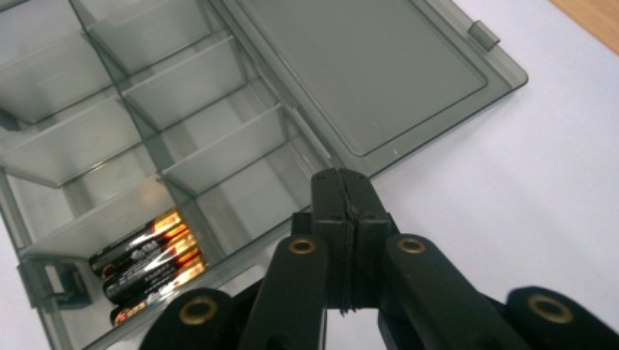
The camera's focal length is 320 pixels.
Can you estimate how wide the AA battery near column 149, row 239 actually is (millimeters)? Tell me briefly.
13 millimeters wide.
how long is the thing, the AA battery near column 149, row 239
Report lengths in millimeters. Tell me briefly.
49 millimeters, roughly.
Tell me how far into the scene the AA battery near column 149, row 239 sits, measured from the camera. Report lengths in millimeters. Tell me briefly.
160 millimeters from the camera.
